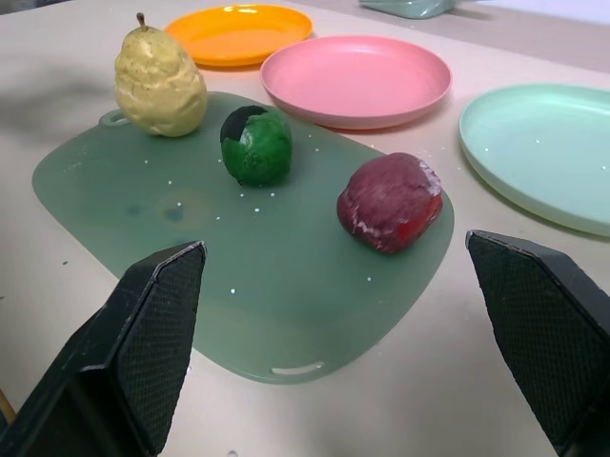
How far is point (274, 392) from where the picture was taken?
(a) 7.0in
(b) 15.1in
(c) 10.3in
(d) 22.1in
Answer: a
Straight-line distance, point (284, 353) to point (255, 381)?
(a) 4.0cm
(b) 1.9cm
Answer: b
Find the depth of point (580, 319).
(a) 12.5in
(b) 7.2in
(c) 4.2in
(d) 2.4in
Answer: d
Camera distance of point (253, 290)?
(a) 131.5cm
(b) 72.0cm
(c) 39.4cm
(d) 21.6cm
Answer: d
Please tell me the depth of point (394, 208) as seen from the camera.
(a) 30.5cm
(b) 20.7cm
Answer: b
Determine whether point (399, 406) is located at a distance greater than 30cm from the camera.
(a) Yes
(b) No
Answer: b
